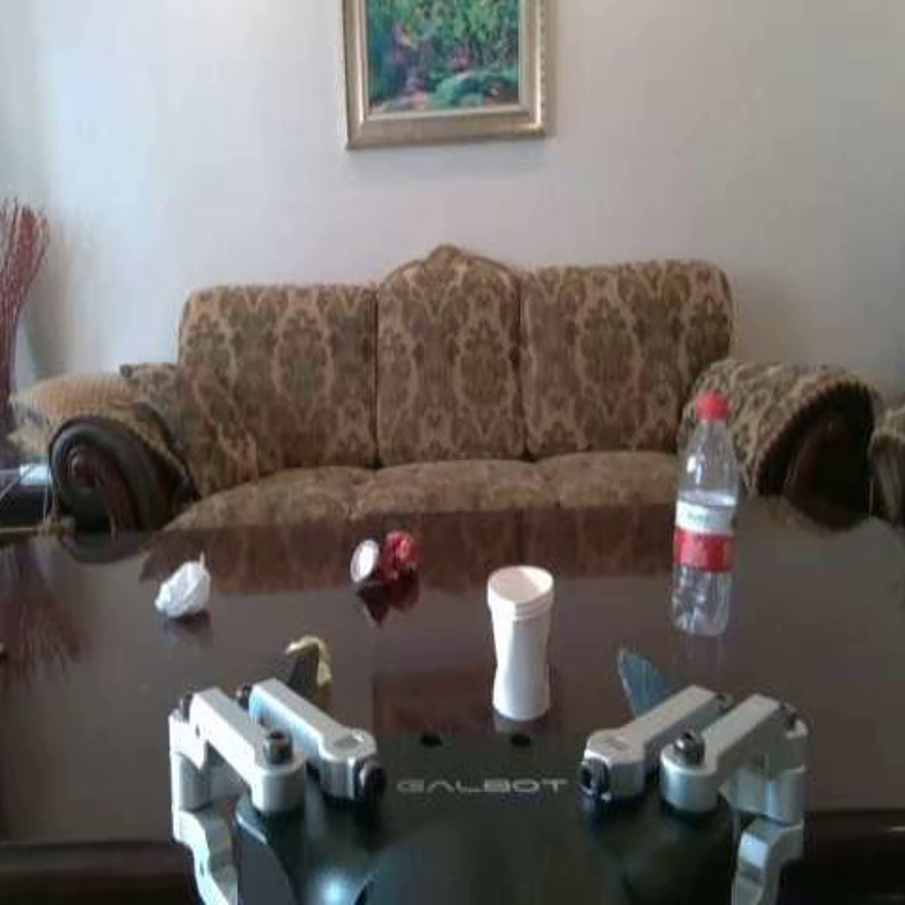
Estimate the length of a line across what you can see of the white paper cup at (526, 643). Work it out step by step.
Physical size ~ 4.5 cm
Edge pixels: (496, 643), (547, 643)
Size in pixels = 547 - 496 = 51 px
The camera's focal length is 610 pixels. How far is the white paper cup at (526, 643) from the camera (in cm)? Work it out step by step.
Depth = focal length * physical size / size in pixels = 610 * 4.5 / 51 = 53.8 cm
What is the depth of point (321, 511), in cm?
167.8
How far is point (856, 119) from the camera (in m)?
2.358
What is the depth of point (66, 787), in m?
0.505
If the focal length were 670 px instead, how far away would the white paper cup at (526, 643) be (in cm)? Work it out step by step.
Depth = focal length * physical size / size in pixels = 670 * 4.5 / 51 = 59.1 cm
